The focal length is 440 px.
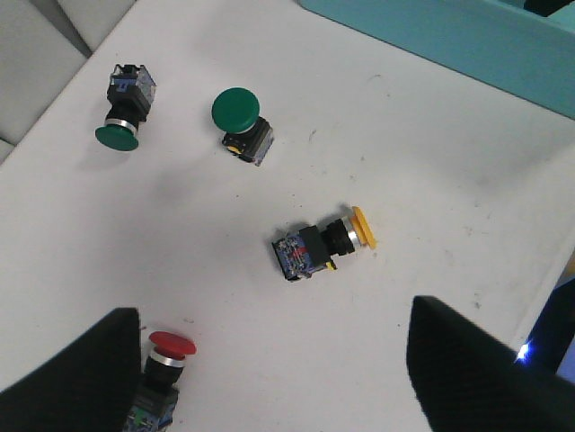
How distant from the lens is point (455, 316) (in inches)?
3.58

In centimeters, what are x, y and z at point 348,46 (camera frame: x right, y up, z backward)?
(5.7, 14.2, -41.9)

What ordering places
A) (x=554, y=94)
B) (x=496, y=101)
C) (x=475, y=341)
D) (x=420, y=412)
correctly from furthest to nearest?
(x=496, y=101)
(x=554, y=94)
(x=420, y=412)
(x=475, y=341)

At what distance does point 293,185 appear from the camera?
1.279 feet

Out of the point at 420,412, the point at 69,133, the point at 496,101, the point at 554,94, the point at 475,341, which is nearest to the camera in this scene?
the point at 475,341

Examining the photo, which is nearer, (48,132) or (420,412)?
(420,412)

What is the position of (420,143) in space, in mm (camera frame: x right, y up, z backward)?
(115, 46, -385)

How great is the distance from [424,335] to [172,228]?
32.4 cm

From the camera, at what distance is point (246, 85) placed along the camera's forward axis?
0.423 metres

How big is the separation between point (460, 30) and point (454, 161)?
0.344 ft

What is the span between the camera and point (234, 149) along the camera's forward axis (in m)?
0.369

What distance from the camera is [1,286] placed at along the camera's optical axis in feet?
1.295

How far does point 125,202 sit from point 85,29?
0.182 metres

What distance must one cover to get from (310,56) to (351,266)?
0.203 metres

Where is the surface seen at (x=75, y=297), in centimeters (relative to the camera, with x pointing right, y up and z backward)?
(-18.4, -8.8, -38.4)

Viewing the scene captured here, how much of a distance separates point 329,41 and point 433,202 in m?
0.181

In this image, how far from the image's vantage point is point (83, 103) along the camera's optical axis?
1.429ft

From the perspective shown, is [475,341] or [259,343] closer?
[475,341]

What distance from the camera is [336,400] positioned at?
1.108 feet

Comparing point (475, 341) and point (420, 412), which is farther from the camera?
point (420, 412)

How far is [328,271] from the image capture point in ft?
1.190

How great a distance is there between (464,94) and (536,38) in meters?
0.082

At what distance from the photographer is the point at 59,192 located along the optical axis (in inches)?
16.27
